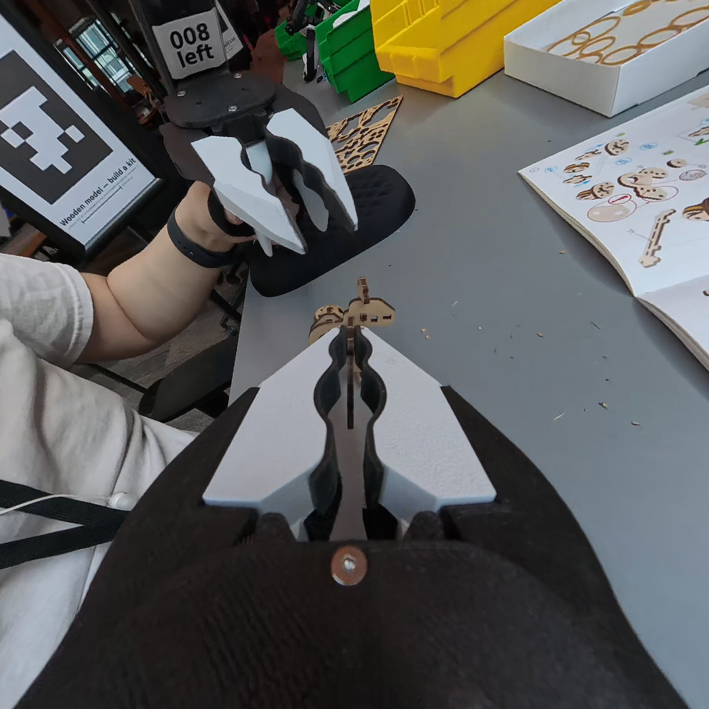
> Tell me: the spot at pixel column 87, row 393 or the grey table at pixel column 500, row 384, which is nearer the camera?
grey table at pixel column 500, row 384
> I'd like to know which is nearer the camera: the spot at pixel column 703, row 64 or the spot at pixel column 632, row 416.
spot at pixel column 632, row 416
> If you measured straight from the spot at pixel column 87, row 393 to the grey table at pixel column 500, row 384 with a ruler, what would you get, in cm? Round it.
33
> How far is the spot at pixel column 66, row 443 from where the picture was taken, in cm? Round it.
23
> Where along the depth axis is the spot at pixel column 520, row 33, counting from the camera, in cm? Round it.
32
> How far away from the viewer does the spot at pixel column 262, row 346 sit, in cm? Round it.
27
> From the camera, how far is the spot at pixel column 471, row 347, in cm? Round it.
18
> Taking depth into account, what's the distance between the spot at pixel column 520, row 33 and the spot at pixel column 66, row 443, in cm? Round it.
58
